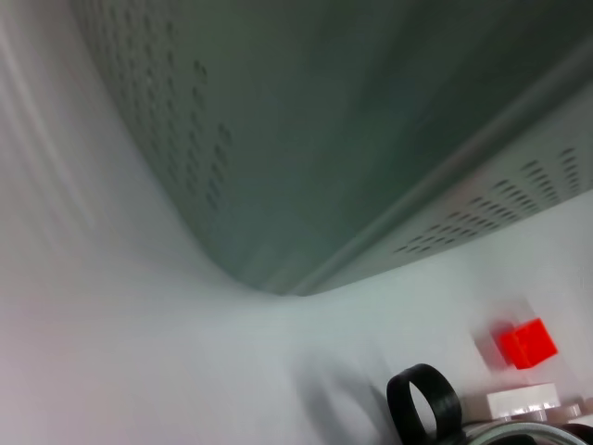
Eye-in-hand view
| the small red block_width (metres) | 0.019 |
